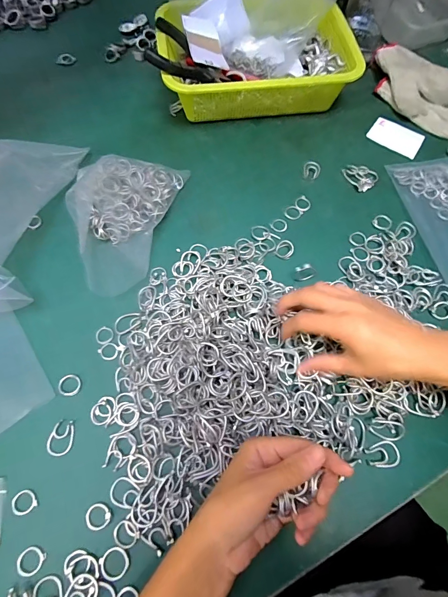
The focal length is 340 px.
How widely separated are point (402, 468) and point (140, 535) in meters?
0.24

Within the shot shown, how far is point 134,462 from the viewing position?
0.31 m

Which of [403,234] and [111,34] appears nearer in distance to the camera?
[403,234]

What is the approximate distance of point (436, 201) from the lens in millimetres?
444

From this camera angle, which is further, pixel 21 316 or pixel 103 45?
pixel 103 45

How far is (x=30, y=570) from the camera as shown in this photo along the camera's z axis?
0.28m

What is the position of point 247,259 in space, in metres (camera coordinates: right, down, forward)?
(0.027, -0.046, 0.399)

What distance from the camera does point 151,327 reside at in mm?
361

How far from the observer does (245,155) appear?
471mm

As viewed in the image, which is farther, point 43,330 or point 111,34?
point 111,34

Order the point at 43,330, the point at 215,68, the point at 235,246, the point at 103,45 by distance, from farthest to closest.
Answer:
the point at 103,45 → the point at 215,68 → the point at 235,246 → the point at 43,330

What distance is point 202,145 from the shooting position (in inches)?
18.62

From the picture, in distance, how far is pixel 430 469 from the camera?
12.56 inches

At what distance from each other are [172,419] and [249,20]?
57.1 centimetres

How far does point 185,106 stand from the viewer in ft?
1.57

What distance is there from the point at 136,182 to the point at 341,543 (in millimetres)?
421

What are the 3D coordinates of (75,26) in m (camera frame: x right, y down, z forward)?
(-0.252, -0.460, 0.576)

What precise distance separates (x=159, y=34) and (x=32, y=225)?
0.31 meters

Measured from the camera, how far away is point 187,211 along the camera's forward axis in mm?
430

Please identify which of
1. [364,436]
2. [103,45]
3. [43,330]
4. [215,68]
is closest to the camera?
[364,436]

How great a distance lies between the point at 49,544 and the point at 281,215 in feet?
1.34

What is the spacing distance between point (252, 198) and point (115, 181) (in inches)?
6.71

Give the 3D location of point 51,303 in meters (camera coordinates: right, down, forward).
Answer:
(-0.189, 0.005, 0.372)
